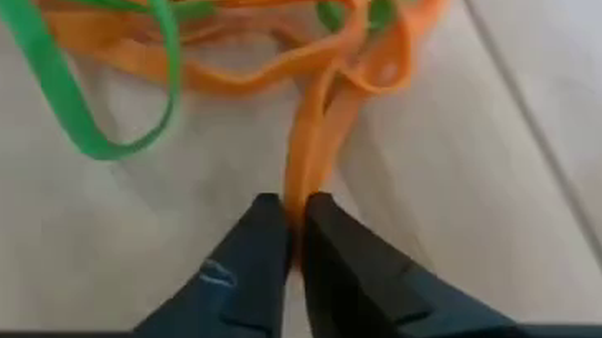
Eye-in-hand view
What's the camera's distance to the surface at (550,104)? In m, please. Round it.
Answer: approximately 0.13 meters
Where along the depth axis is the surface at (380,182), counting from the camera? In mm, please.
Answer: approximately 122 millimeters
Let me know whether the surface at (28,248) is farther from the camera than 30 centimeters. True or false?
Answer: false
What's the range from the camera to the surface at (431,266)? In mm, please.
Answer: approximately 123 millimeters
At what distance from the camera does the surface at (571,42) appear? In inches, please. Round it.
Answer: approximately 5 inches
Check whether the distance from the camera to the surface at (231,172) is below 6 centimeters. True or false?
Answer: false
